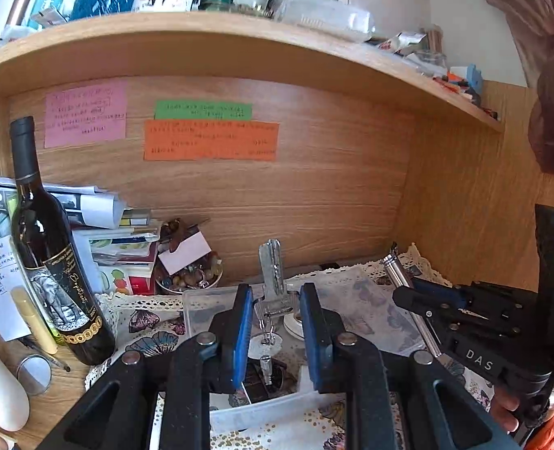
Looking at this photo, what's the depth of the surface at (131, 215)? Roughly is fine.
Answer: Approximately 32 centimetres.
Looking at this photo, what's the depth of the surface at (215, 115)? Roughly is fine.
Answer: Approximately 33 centimetres.
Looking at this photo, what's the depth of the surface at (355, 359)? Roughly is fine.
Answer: Approximately 7 centimetres.
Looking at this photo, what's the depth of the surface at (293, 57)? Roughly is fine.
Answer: Approximately 18 centimetres.
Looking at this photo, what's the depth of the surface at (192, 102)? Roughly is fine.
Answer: Approximately 31 centimetres.
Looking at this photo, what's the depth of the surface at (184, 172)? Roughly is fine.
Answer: Approximately 36 centimetres.
